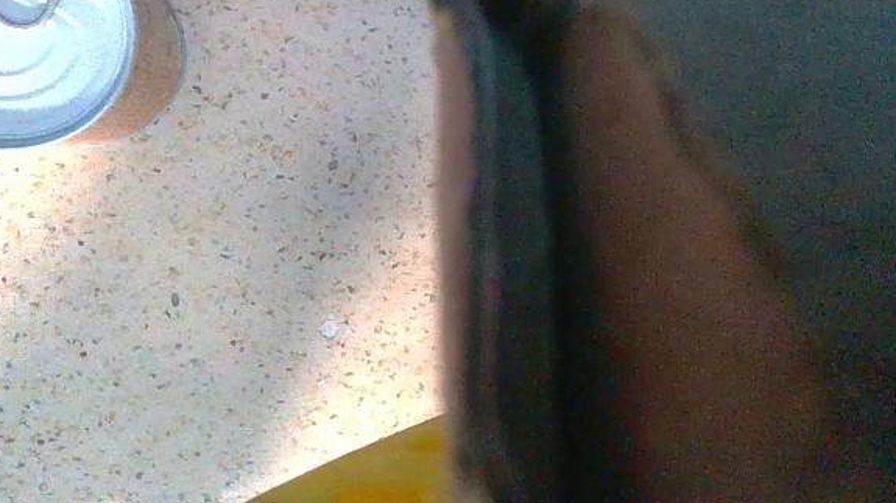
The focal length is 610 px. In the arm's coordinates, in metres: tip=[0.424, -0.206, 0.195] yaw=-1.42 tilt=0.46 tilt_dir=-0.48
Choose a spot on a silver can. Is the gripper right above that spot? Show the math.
Silver can: at (80, 38)
Going straight down, the gripper lands at: (372, 260)
Offset right in the image ≈ -0.090 m
Offset up in the image ≈ 0.080 m
Image right, in the arm's axes = (cos(yaw), sin(yaw)) = (cos(-1.42), sin(-1.42)) = (0.150, -0.989)
Image up, in the arm's axes = (-sin(yaw), cos(yaw)) = (0.989, 0.150)
Move = offset right * image right + offset up * image up = -0.090 * (0.150, -0.989) + 0.080 * (0.989, 0.150) = (0.066, 0.101) m
Goal = tip + move = (0.424, -0.206) + (0.066, 0.101) = (0.490, -0.105) m
Distance to move = sqrt(0.066^2 + 0.101^2) = 0.121 m
Lined up (within 0.02 m)? 0.121 >= 0.02, so no
